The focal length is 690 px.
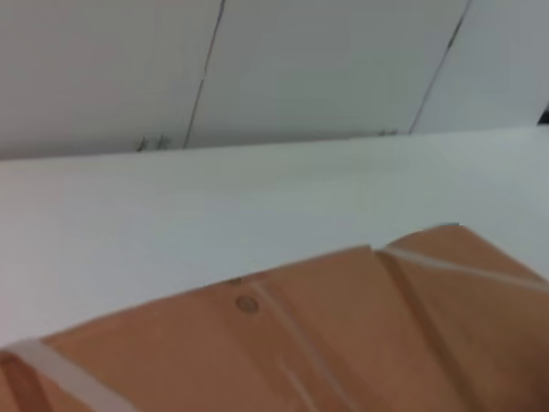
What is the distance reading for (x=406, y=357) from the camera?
0.442 metres

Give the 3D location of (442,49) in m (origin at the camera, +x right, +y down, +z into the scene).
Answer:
(0.186, -0.173, 0.771)

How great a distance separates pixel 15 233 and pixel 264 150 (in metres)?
0.280

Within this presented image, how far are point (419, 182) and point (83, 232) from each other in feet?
1.196

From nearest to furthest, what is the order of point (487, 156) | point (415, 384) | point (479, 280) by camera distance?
1. point (415, 384)
2. point (479, 280)
3. point (487, 156)

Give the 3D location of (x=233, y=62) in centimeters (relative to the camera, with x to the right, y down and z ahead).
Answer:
(-3.6, -12.8, 61.7)

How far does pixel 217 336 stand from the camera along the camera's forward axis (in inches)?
16.15

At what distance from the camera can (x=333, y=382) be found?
1.324 feet

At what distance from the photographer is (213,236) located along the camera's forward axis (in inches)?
20.43

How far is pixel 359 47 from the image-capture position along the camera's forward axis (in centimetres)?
69.4

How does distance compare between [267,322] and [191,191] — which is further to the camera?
[191,191]

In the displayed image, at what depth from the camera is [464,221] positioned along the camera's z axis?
0.654 metres

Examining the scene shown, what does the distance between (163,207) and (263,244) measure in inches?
3.25

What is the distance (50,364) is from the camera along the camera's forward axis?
36.0 cm

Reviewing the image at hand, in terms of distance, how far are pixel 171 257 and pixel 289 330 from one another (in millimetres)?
103

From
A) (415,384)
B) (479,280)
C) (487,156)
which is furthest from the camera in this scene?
(487,156)

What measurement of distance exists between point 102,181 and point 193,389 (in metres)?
0.229

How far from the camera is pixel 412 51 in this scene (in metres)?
0.744

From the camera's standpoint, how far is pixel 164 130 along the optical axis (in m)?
0.622

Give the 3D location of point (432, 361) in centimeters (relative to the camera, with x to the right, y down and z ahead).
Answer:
(10.1, 10.0, 44.7)

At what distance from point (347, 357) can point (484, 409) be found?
87mm

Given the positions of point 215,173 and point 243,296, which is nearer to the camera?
point 243,296

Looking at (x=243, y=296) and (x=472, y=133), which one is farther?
(x=472, y=133)
